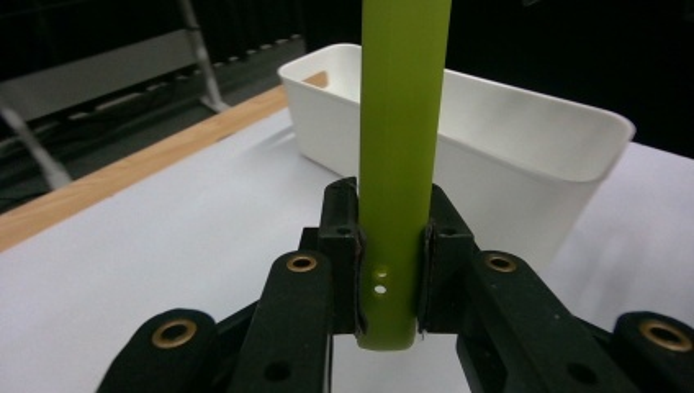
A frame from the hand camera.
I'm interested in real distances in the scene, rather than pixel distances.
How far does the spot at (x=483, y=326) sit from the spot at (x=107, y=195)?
437 mm
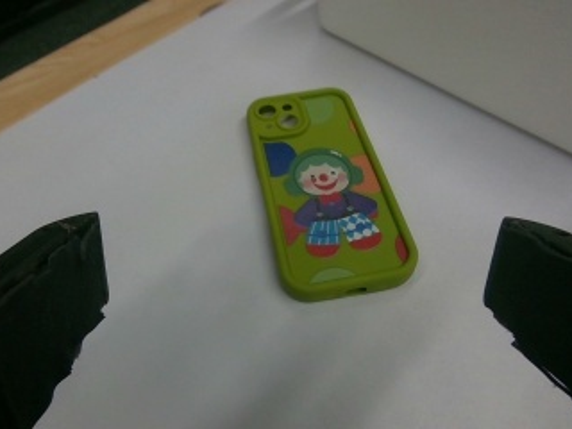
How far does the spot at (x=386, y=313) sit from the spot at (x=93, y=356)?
154 mm
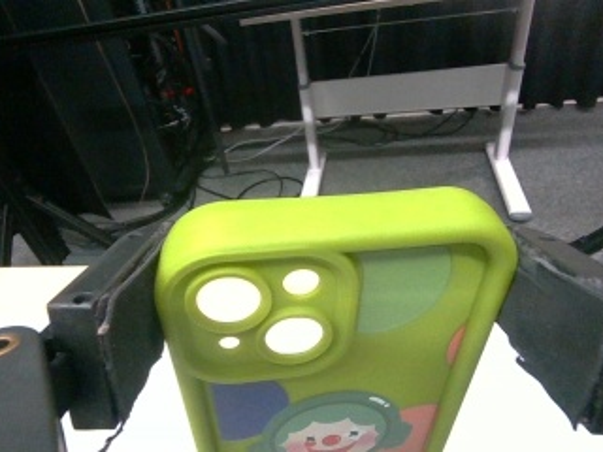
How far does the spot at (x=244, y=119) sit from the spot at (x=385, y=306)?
2221 mm
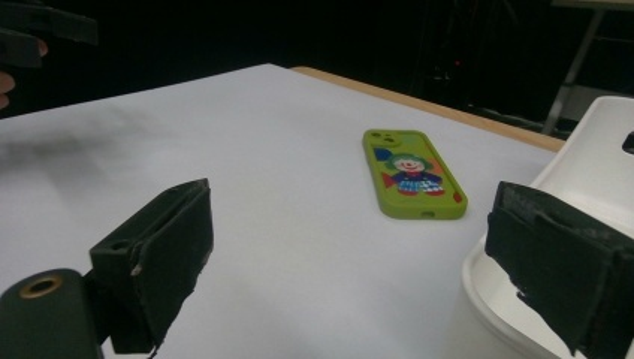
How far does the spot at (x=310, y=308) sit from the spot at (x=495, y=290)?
119 mm
